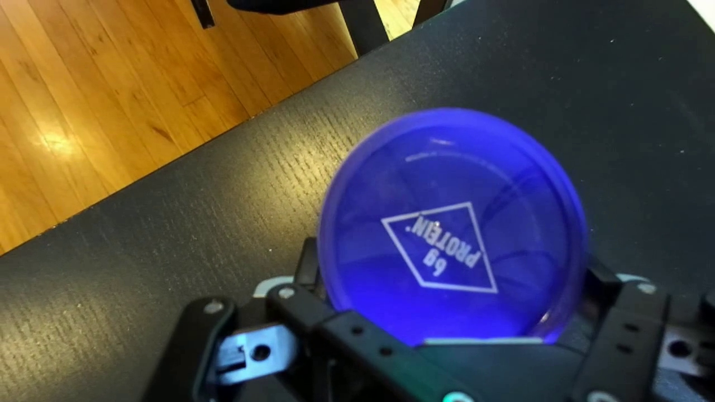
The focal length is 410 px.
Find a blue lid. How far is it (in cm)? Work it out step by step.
Location: (452, 185)
Opposite edges: (319, 229), (585, 223)
Apparent size = √((585 - 319)² + (229 - 223)²) = 266 px
Physical size ≈ 9.0 cm
Depth = focal length · physical size / apparent size = 410 · 9.0 / 266 = 13.9 cm
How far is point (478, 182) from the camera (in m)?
0.15
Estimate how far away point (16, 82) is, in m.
0.97
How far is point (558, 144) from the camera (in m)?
0.28
